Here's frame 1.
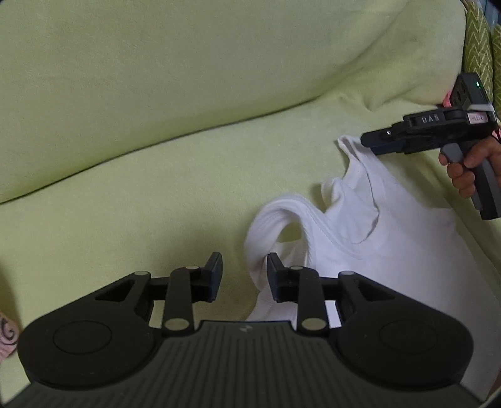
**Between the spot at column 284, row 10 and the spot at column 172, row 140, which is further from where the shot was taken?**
the spot at column 172, row 140

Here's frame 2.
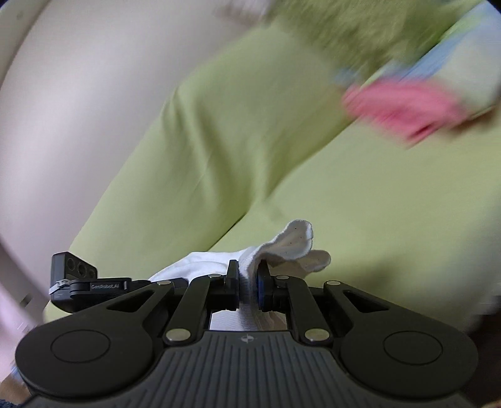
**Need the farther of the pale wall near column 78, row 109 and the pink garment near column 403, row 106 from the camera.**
the pale wall

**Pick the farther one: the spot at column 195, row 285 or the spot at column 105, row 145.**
the spot at column 105, row 145

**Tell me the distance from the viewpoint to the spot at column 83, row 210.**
103.4 centimetres

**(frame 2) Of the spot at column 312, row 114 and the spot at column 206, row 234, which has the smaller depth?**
the spot at column 312, row 114

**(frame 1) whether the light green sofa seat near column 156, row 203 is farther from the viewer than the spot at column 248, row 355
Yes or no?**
yes

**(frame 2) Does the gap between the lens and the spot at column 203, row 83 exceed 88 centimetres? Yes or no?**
no

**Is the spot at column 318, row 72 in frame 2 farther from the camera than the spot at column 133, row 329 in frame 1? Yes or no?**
yes

